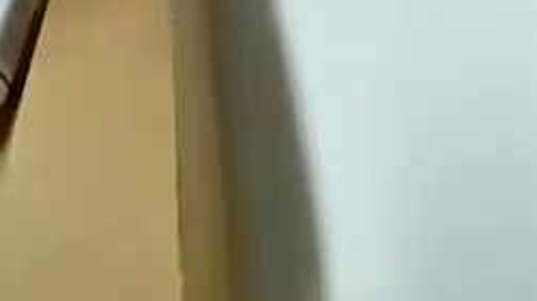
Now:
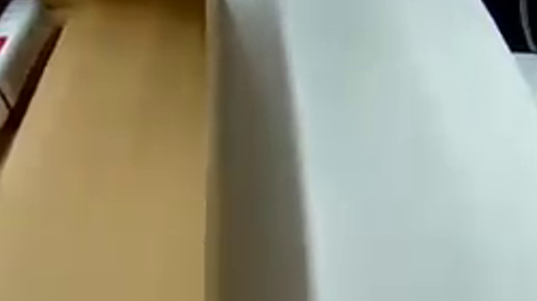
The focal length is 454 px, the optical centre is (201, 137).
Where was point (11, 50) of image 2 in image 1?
[1, 27]
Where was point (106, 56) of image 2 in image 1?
[93, 18]
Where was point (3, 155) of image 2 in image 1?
[8, 133]
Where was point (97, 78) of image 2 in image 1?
[90, 41]
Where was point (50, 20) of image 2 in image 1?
out of view
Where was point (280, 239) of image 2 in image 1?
[288, 190]
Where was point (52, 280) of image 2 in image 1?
[65, 256]
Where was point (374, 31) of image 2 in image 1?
out of view
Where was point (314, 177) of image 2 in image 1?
[320, 120]
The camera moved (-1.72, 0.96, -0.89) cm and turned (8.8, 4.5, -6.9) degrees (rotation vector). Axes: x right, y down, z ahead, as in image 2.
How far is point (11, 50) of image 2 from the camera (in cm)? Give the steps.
In image 1: (1, 27)
Lens distortion: too large to triangulate
Estimated depth ≈ 24.6 cm
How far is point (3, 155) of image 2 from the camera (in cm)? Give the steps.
In image 1: (8, 133)
Lens distortion: too large to triangulate
Estimated depth ≈ 23.0 cm
